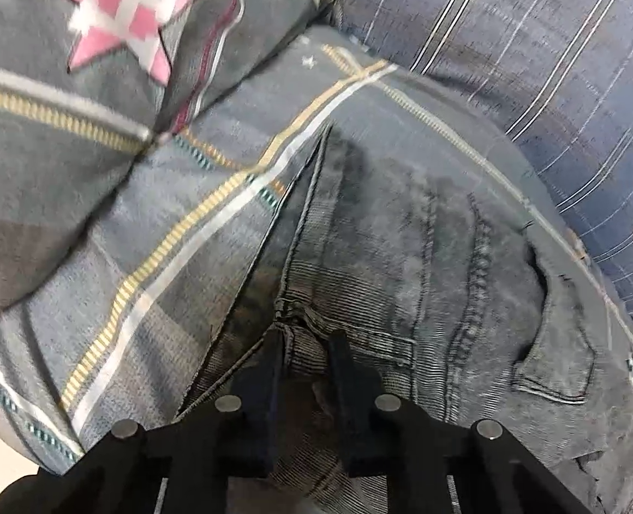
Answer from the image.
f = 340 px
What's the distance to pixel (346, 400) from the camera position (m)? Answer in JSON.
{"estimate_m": 0.081}

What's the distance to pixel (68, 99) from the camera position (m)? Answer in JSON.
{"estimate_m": 0.106}

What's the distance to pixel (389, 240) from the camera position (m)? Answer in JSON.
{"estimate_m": 0.155}

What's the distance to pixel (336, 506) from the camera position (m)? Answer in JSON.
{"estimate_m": 0.120}

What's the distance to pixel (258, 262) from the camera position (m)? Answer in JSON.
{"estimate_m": 0.157}

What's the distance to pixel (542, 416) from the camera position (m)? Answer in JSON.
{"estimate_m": 0.167}

